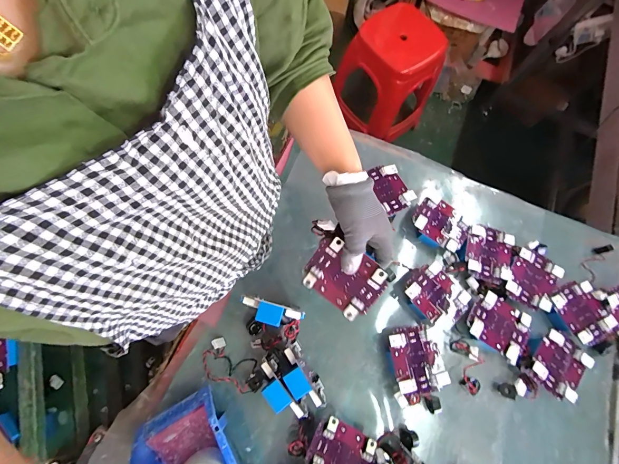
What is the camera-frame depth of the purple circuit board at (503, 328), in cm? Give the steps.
Edge pixels: (471, 307), (527, 346)
Real size parallel to the image plane ≈ 11.4 cm
Size in the image = √((527 - 471)² + (346 - 307)²) = 68 px
Focal length ≈ 310 px
Distance from the camera = focal length × real size / size in the image = 310 × 11.4 / 68 = 52.0 cm
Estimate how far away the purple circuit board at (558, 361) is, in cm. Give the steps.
Edge pixels: (540, 340), (592, 367)
Real size parallel to the image plane ≈ 9.7 cm
Size in the image = √((592 - 540)² + (367 - 340)²) = 59 px
Distance from the camera = focal length × real size / size in the image = 310 × 9.7 / 59 = 51.0 cm
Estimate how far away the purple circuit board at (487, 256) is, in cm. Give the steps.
Edge pixels: (494, 229), (481, 278)
Real size parallel to the image plane ≈ 9.3 cm
Size in the image = √((494 - 481)² + (278 - 229)²) = 51 px
Distance from the camera = focal length × real size / size in the image = 310 × 9.3 / 51 = 56.5 cm
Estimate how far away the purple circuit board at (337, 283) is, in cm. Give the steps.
Edge pixels: (313, 253), (376, 301)
Real size parallel to the image plane ≈ 10.4 cm
Size in the image = √((376 - 313)² + (301 - 253)²) = 79 px
Distance from the camera = focal length × real size / size in the image = 310 × 10.4 / 79 = 40.8 cm
